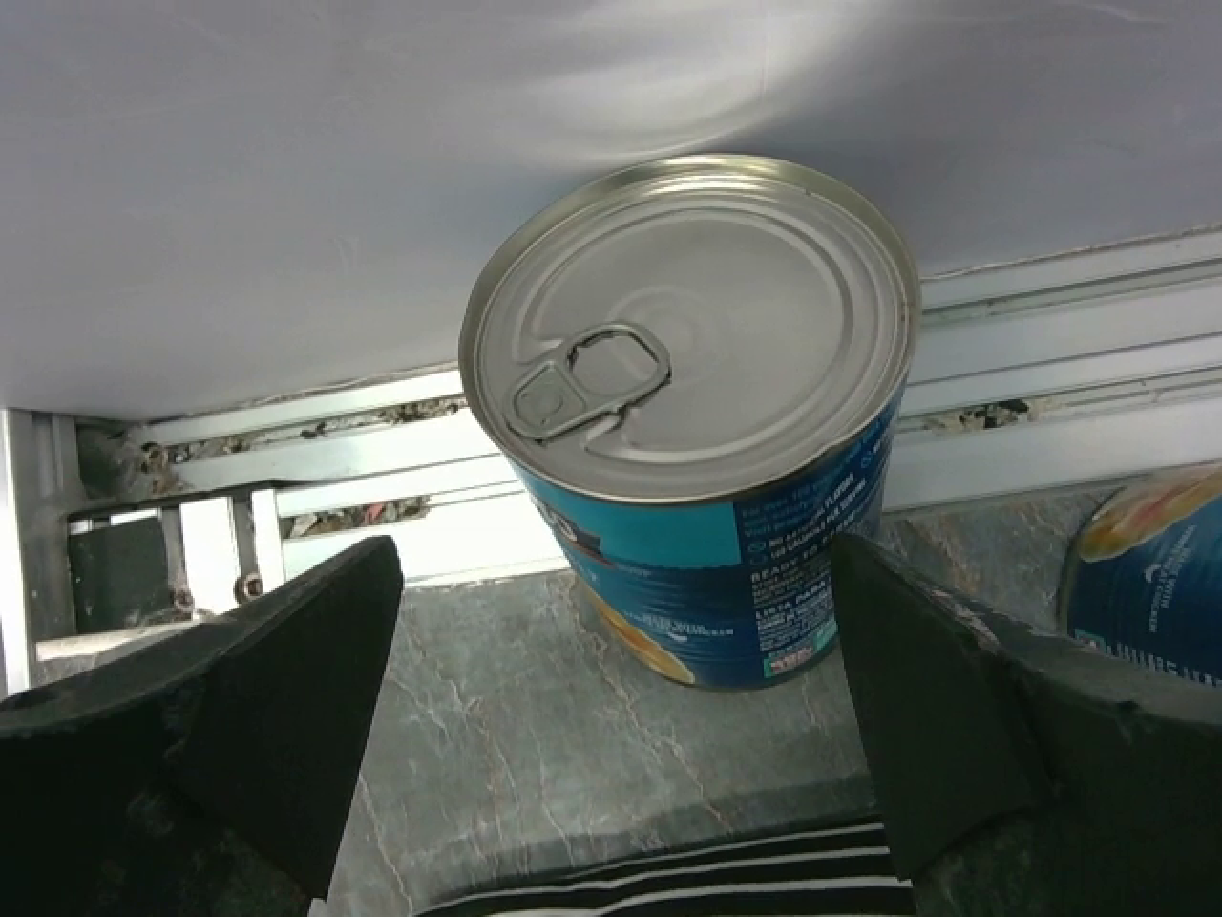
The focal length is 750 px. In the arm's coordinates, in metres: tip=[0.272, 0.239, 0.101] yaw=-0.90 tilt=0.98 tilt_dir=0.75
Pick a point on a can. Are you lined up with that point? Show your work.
Can: pixel (1142, 564)
Where the gripper would land if it went straight down: (647, 544)
Error right in the image ≈ 0.124 m
Error up in the image ≈ -0.005 m
Image right, in the arm's axes = (cos(yaw), sin(yaw)) = (cos(-0.90), sin(-0.90)) = (0.622, -0.783)
Image up, in the arm's axes = (-sin(yaw), cos(yaw)) = (0.783, 0.622)
Move = error right × image right + error up × image up = 0.124 × (0.622, -0.783) + (-0.005) × (0.783, 0.622) = (0.073, -0.100) m
Target = tip + move = (0.272, 0.239) + (0.073, -0.100) = (0.345, 0.139) m
Distance to move = √(0.073² + (-0.100)²) = 0.124 m
Lined up (within 0.02 m)? 0.124 ≥ 0.02, so no
